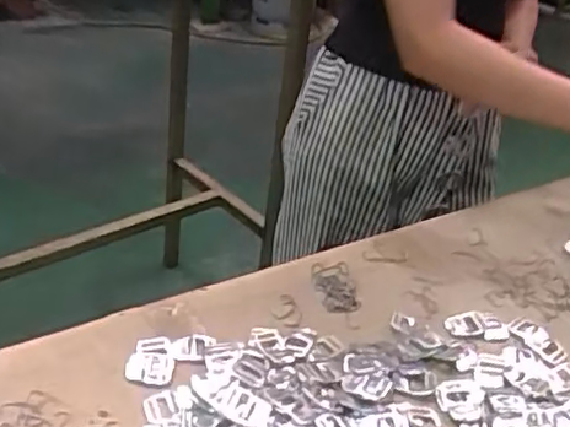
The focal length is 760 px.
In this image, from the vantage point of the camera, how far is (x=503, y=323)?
2.510 feet

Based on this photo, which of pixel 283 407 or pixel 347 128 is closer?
pixel 283 407

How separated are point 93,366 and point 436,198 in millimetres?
661

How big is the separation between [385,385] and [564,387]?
166mm

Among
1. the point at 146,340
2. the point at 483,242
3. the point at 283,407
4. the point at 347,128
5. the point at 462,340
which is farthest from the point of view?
the point at 347,128

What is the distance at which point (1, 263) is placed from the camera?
1463 millimetres

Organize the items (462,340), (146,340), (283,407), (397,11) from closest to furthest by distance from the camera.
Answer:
(283,407) → (146,340) → (462,340) → (397,11)

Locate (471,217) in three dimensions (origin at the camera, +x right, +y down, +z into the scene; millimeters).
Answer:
(225, 5, 930)

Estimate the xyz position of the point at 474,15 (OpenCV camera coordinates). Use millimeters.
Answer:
(258, -270, 1045)

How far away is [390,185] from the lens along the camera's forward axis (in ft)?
3.91

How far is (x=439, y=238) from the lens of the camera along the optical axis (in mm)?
880

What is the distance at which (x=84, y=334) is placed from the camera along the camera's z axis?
66.6cm

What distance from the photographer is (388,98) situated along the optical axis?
105.5cm

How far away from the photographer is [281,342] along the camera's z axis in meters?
0.68

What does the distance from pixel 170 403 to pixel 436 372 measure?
0.789 ft

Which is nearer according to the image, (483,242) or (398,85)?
(483,242)

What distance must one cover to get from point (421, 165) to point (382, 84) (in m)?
0.16

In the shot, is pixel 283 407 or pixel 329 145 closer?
pixel 283 407

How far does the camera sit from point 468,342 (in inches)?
29.13

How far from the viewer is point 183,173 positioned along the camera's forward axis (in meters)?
2.01

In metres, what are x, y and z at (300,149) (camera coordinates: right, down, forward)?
(0.024, -0.102, 1.199)

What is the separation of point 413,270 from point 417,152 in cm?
34.1

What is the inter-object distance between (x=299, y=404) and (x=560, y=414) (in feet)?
0.70
